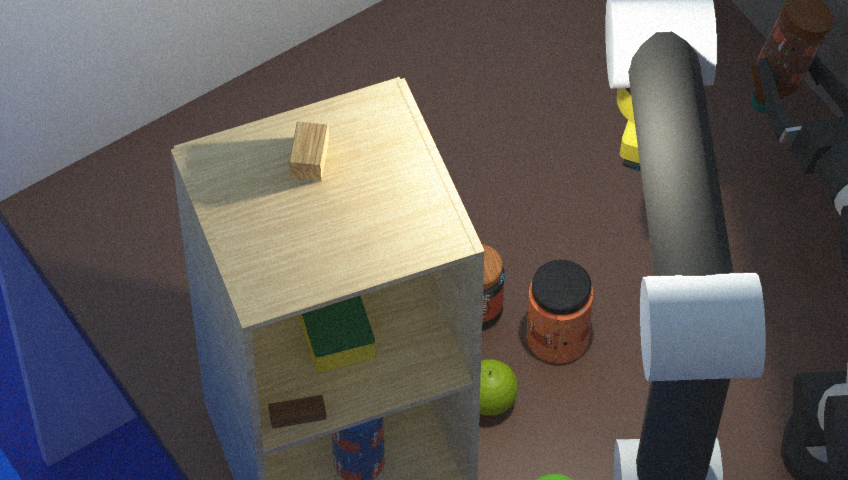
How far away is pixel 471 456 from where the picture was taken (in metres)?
3.199

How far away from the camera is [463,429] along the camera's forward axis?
319.3cm

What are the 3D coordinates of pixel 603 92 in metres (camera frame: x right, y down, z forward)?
(0.229, -0.188, 3.602)

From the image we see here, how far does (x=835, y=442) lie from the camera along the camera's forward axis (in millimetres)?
3008

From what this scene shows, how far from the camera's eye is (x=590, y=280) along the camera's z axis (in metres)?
3.303

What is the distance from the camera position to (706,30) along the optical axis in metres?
3.025

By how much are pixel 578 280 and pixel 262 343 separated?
0.421m

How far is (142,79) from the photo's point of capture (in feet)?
11.477

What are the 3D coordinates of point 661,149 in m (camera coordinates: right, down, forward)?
(0.243, -0.093, 2.893)

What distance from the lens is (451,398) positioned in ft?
10.515

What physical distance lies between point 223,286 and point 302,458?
51.5 cm

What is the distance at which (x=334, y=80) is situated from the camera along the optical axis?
142.24 inches

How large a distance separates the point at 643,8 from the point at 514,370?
1.794 ft

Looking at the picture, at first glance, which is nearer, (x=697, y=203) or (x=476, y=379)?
(x=697, y=203)

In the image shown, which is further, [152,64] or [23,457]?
[23,457]

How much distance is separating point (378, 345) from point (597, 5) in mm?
776

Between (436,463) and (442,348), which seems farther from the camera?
(436,463)
